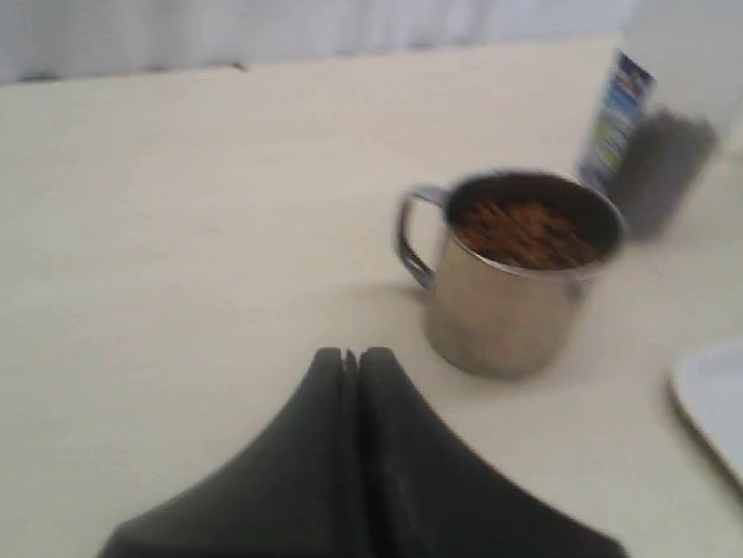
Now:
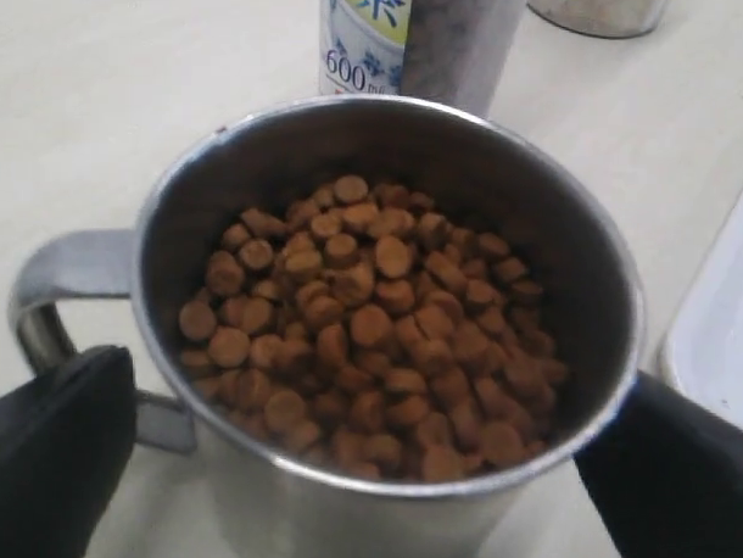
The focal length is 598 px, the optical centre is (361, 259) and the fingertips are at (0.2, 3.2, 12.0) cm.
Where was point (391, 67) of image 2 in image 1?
[606, 179]
